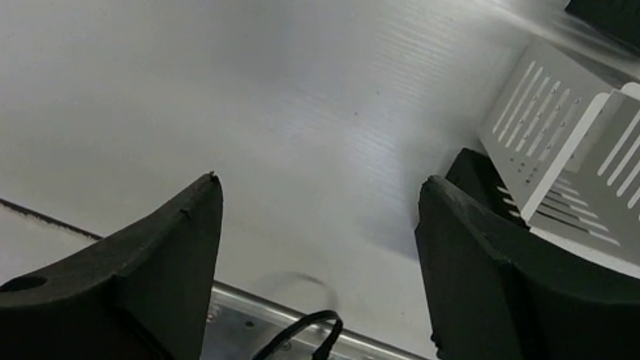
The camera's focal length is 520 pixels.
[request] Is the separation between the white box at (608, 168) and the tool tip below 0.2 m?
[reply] no
